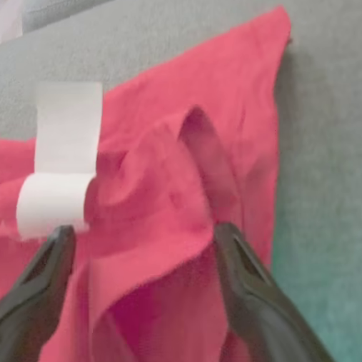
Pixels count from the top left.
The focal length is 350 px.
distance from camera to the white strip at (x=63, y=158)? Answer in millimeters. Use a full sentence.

Looking through the camera, the white strip at (x=63, y=158) is about 127 mm away.

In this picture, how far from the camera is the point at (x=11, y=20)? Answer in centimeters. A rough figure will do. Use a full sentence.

Looking through the camera, the point at (x=11, y=20) is about 146 cm away.

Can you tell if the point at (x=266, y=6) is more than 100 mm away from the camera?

yes

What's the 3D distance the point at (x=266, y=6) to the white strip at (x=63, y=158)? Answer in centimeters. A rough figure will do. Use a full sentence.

The Euclidean distance from the point at (x=266, y=6) to the white strip at (x=63, y=158) measures 17 cm.

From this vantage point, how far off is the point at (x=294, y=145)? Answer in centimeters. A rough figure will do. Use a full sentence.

Looking through the camera, the point at (x=294, y=145) is about 16 cm away.

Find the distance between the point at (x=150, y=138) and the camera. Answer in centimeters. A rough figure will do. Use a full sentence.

In camera coordinates, the point at (x=150, y=138) has a depth of 13 cm.

